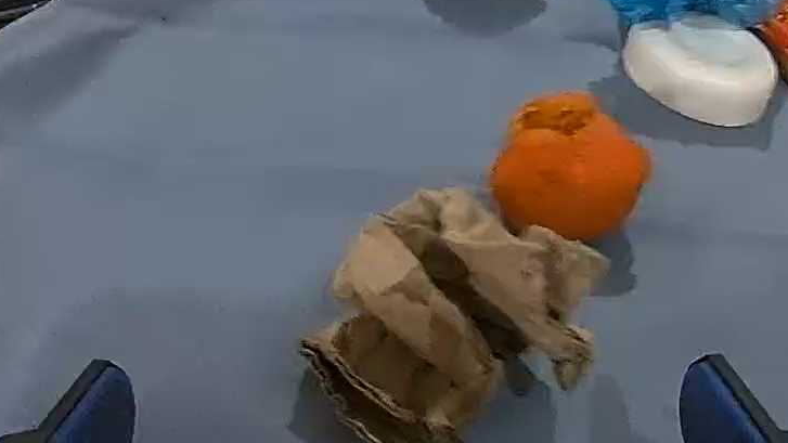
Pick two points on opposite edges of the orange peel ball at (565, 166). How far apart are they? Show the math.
True size ≈ 3.8 cm
Opposite edges: (503, 140), (639, 199)
Size in pixels = √((639 - 503)² + (199 - 140)²) = 148 px
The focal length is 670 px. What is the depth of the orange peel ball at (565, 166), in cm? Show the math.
Distance from the camera = focal length · true size / size in pixels = 670 · 3.8 / 148 = 17.2 cm
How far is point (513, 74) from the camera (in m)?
0.221
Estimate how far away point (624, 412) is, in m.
0.136
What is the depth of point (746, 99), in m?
0.212
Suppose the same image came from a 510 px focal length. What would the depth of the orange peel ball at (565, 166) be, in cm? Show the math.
Distance from the camera = focal length · true size / size in pixels = 510 · 3.8 / 148 = 13.1 cm
